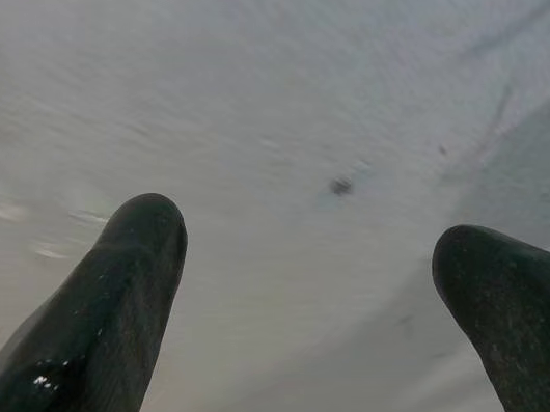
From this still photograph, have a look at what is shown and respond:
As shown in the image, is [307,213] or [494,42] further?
[307,213]

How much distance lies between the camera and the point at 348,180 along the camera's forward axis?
0.18 meters

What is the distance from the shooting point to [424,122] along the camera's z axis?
0.17 m

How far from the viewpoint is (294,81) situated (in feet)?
0.53

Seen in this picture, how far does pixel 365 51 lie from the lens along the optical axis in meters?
0.15

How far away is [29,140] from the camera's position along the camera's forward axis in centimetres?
17.8

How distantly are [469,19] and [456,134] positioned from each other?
0.04 meters

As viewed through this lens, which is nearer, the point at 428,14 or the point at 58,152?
the point at 428,14

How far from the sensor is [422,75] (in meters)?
0.16

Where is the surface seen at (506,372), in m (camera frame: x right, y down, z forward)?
(0.042, 0.030, 0.075)

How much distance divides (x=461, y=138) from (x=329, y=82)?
0.192 feet

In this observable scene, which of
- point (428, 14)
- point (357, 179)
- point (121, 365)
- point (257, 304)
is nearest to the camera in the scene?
point (121, 365)

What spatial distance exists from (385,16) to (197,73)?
0.237ft

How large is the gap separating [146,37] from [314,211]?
0.318 feet

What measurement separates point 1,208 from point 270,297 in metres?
0.13

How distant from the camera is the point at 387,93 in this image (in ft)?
0.53

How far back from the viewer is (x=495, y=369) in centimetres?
7.9

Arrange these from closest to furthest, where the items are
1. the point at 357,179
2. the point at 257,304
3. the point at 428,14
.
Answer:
the point at 428,14 < the point at 357,179 < the point at 257,304

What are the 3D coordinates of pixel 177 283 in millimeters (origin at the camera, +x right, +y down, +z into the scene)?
(-22, 18, 97)

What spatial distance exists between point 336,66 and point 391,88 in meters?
0.02

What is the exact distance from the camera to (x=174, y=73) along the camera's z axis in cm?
16.2

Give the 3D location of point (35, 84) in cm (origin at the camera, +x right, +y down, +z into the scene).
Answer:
(-9.4, -4.8, 16.7)

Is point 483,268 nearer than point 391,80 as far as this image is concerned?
Yes
